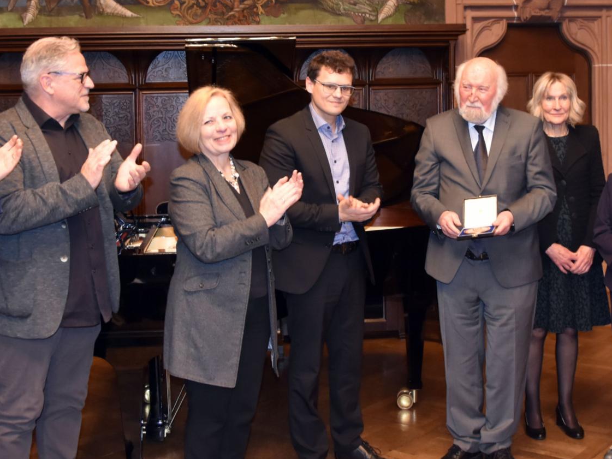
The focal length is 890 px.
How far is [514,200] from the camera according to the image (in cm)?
349

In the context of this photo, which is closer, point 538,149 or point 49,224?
point 49,224

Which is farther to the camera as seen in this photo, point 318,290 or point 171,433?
point 171,433

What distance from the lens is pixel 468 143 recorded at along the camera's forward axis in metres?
3.50

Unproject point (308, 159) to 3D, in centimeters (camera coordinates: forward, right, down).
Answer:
(340, 1, -27)

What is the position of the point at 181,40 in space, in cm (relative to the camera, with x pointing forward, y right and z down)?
(667, -94, -143)

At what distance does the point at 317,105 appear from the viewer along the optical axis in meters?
3.42

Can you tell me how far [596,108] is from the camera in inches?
289

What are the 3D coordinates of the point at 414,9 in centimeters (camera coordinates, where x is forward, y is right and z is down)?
(712, 87, -177)

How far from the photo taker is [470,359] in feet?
11.8

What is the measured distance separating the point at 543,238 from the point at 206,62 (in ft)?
5.56

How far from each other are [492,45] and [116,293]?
4.98 m

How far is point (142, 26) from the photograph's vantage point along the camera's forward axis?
665cm

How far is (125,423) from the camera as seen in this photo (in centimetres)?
354

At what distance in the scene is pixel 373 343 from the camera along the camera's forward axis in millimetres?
6248

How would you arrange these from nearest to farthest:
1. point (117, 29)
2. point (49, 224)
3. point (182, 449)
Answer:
point (49, 224) → point (182, 449) → point (117, 29)

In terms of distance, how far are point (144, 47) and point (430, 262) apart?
12.8ft

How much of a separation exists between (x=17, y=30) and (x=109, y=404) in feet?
10.5

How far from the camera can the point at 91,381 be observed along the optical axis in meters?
5.29

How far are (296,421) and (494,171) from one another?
4.05 feet

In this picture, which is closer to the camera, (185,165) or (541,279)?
(185,165)

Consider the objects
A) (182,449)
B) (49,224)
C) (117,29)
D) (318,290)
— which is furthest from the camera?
(117,29)

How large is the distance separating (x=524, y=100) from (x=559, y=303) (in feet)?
12.5
